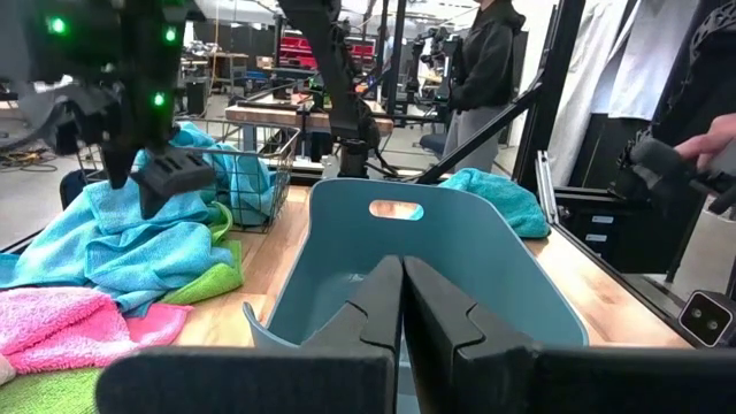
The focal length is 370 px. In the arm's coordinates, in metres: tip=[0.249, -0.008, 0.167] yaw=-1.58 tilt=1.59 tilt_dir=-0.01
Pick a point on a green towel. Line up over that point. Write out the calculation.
Green towel: at (52, 392)
Spot straight below the gripper: below the image
Error right in the image ≈ -0.199 m
Error up in the image ≈ 0.082 m
Image right, in the arm's axes = (cos(yaw), sin(yaw)) = (cos(-1.58), sin(-1.58)) = (-0.009, -1.000)
Image up, in the arm's axes = (-sin(yaw), cos(yaw)) = (1.000, -0.009)
Move = error right × image right + error up × image up = -0.199 × (-0.009, -1.000) + 0.082 × (1.000, -0.009) = (0.084, 0.198) m
Target = tip + move = (0.249, -0.008) + (0.084, 0.198) = (0.333, 0.190) m
Distance to move = √(0.084² + 0.198²) = 0.215 m
Already lined up (within 0.02 m)? 0.215 ≥ 0.02, so no
